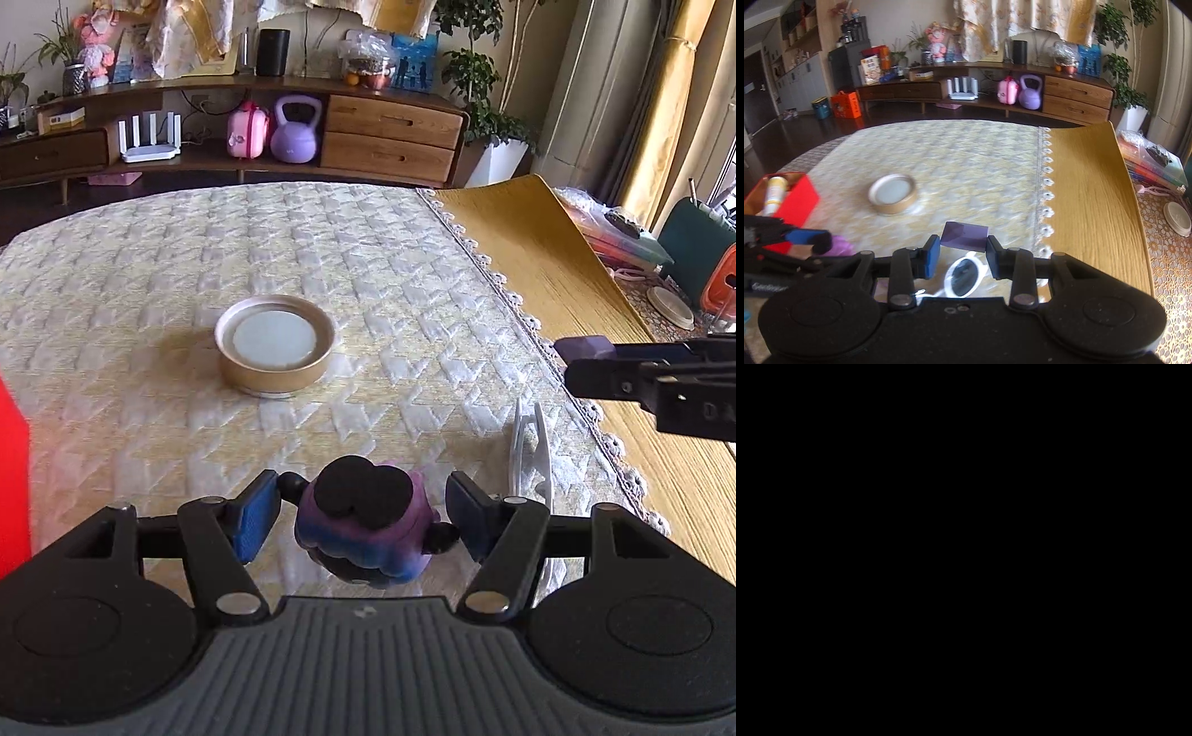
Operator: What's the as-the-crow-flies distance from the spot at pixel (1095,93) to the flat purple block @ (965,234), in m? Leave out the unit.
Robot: 1.49
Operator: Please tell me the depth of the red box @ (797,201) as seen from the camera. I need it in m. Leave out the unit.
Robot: 0.28
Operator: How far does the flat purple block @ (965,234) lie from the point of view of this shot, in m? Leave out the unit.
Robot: 0.15
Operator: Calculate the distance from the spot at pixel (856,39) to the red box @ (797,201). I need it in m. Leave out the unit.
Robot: 2.60
